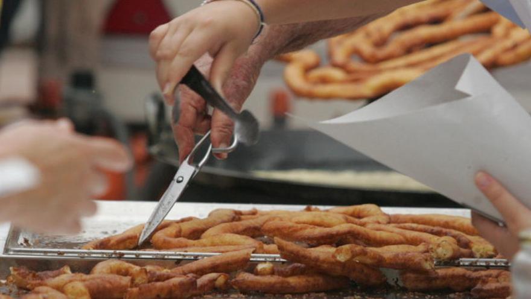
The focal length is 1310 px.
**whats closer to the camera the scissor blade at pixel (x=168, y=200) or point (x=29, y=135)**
Point (x=29, y=135).

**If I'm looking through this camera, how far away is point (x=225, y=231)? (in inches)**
About 60.9 inches.

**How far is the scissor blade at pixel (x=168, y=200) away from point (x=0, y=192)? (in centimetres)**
About 46.3 centimetres.

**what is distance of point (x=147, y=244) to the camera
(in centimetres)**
About 153.7 centimetres.

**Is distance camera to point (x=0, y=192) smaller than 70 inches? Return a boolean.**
True

